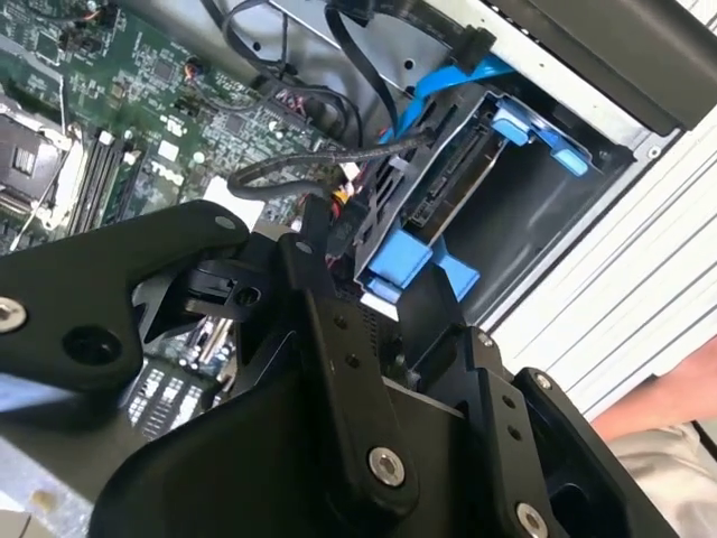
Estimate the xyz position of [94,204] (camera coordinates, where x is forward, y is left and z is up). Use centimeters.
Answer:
(34.8, 20.7, 4.9)

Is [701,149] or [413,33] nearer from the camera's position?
[413,33]

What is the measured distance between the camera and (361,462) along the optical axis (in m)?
0.065

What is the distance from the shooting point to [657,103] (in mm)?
170

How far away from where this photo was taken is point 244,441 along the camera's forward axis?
6.8 centimetres

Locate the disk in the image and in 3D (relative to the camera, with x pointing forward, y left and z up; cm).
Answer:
(453, 173), at (20.5, -4.4, 4.3)

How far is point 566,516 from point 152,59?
351mm

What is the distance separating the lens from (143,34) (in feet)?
0.998

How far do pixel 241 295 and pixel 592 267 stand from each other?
36.7cm

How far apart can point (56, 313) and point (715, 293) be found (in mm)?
500

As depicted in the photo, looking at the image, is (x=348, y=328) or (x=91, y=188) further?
(x=91, y=188)

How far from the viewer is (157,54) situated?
310 mm

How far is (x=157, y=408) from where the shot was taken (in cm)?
45.1

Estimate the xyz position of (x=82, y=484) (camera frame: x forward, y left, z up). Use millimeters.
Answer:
(60, 37, -30)

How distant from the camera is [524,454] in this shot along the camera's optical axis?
3.29 inches

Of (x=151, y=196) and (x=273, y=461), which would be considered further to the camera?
(x=151, y=196)

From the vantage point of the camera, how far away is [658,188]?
1.164 feet

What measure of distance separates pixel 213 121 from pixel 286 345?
0.280 meters
